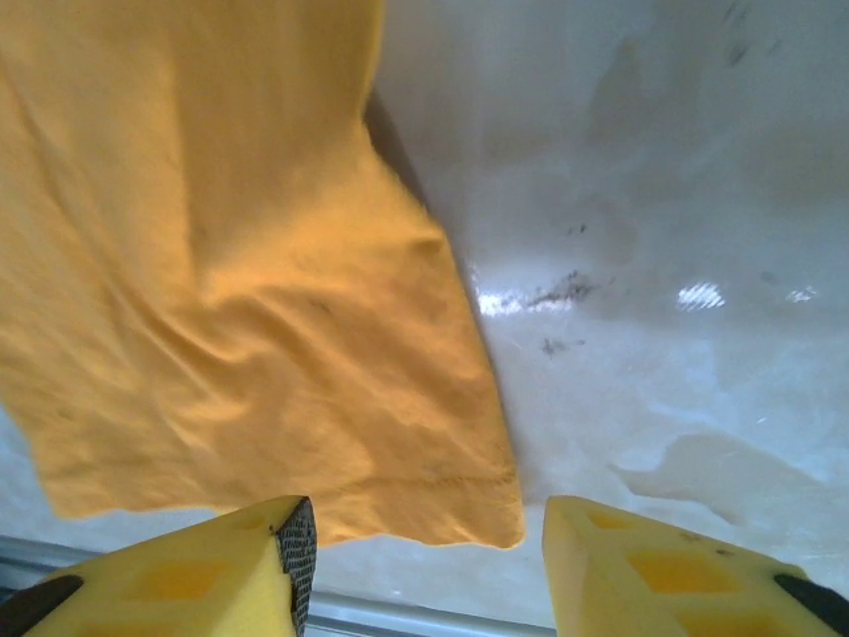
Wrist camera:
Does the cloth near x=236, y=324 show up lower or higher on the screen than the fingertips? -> higher
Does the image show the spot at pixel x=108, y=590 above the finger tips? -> no
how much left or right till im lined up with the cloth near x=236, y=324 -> 5.5 cm to the left
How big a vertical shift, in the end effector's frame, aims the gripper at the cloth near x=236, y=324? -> 0.6 cm up
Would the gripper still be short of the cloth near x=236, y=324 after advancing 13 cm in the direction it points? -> no
